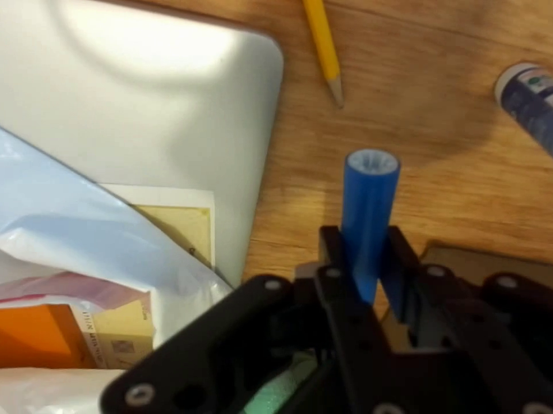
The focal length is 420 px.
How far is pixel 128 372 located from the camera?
0.089 metres

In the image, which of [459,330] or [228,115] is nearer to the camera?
[459,330]

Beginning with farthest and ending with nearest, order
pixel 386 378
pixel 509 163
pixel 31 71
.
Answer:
1. pixel 509 163
2. pixel 31 71
3. pixel 386 378

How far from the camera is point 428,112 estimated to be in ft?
0.684

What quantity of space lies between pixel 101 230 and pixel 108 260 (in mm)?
17

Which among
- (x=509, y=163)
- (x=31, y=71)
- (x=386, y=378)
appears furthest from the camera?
(x=509, y=163)

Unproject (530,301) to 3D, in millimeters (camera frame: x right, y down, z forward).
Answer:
(67, 25, 110)

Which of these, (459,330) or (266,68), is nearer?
(459,330)

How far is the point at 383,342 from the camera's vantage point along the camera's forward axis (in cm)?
9.0

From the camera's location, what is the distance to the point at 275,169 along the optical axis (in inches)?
8.98

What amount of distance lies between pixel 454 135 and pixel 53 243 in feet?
0.647

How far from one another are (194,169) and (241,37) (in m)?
0.068

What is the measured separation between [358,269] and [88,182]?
13.3cm

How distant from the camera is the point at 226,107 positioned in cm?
19.2

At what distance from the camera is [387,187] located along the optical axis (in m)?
0.138

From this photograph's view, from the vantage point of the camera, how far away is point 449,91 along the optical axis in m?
0.202

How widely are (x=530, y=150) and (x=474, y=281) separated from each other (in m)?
0.077

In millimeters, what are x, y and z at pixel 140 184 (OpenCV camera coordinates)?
(-68, -11, 214)

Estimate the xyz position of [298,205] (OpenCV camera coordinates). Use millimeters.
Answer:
(13, -1, 243)

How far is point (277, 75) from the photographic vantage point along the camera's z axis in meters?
0.185

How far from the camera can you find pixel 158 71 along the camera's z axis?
182 millimetres

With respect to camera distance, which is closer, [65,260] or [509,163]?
[65,260]

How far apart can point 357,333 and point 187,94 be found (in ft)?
0.447
